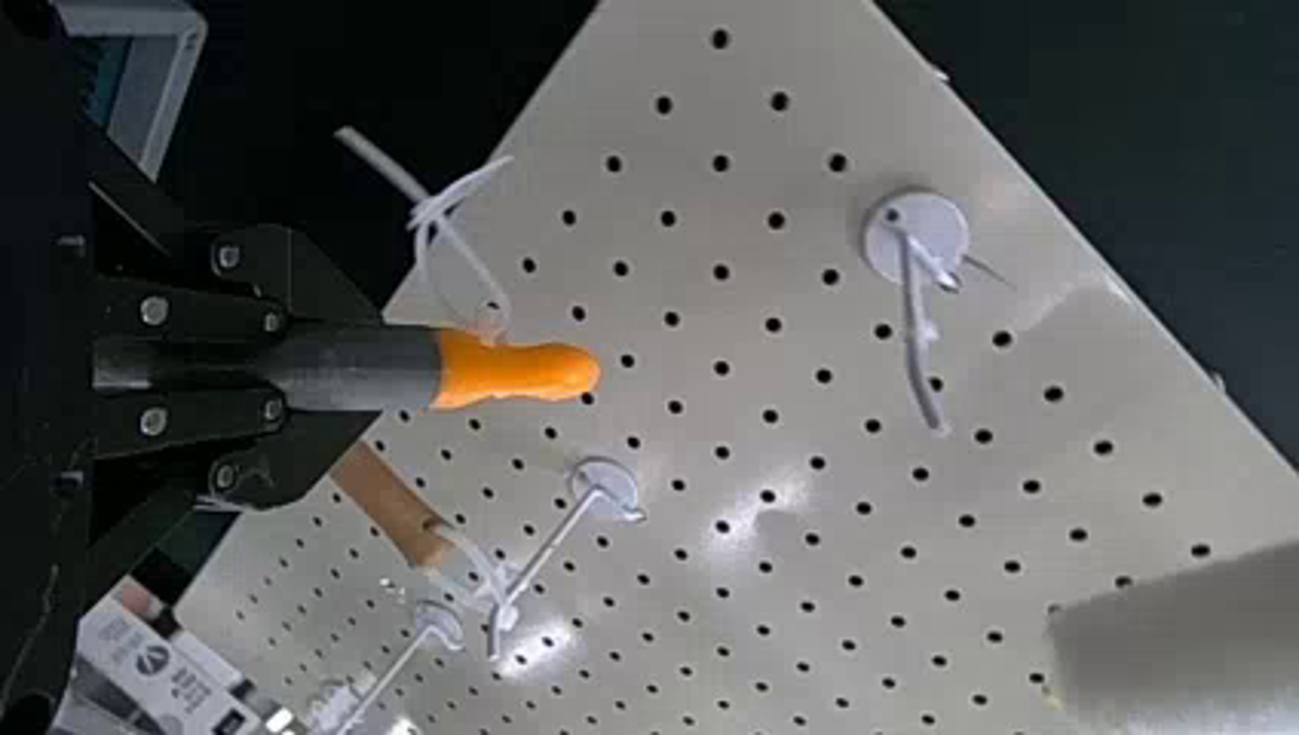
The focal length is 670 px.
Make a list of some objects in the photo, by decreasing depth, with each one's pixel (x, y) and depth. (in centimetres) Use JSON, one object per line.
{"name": "white box", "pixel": [176, 693], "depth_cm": 40.7}
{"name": "white plastic hook", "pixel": [433, 620], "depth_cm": 39.9}
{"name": "white plastic hook", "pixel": [595, 479], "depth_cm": 31.5}
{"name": "white pegboard", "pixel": [681, 200], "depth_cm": 25.0}
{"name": "brown wooden handle", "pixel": [359, 473], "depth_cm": 23.5}
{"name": "white plastic hook", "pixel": [914, 240], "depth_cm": 22.8}

